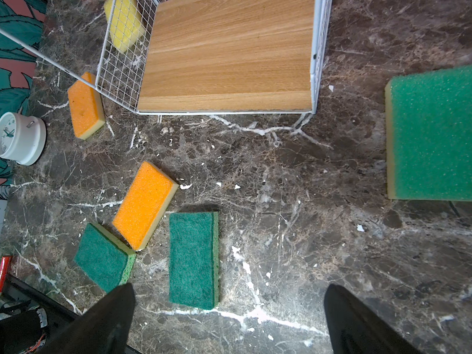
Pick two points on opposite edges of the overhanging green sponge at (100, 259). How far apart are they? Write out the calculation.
Actual span ≈ 8.0 cm
Edges: (88, 276), (117, 239)
Span in the image = √((117 - 88)² + (276 - 239)²) = 47 px
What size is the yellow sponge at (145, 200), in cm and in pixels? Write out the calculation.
Actual span ≈ 11.8 cm
Edges: (125, 238), (162, 171)
Span in the image = √((162 - 125)² + (238 - 171)²) = 77 px
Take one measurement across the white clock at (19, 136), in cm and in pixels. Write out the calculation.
Actual span ≈ 9.7 cm
Edges: (13, 159), (25, 116)
Span in the image = √((25 - 13)² + (159 - 116)²) = 45 px
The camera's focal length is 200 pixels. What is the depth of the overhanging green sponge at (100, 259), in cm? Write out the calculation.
Distance = focal length × actual span / span in the image = 200 × 8.0 / 47 = 34.0 cm
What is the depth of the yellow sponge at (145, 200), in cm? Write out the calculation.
Distance = focal length × actual span / span in the image = 200 × 11.8 / 77 = 30.6 cm
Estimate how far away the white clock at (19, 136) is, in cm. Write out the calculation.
Distance = focal length × actual span / span in the image = 200 × 9.7 / 45 = 43.1 cm
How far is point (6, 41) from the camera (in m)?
0.539
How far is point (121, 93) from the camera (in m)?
0.398
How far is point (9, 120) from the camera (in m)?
0.469
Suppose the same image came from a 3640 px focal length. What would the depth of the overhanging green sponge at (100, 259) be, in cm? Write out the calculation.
Distance = focal length × actual span / span in the image = 3640 × 8.0 / 47 = 619.6 cm
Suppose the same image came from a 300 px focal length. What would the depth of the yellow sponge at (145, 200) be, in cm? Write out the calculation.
Distance = focal length × actual span / span in the image = 300 × 11.8 / 77 = 46.0 cm
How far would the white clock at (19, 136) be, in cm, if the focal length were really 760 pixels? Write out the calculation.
Distance = focal length × actual span / span in the image = 760 × 9.7 / 45 = 163.8 cm
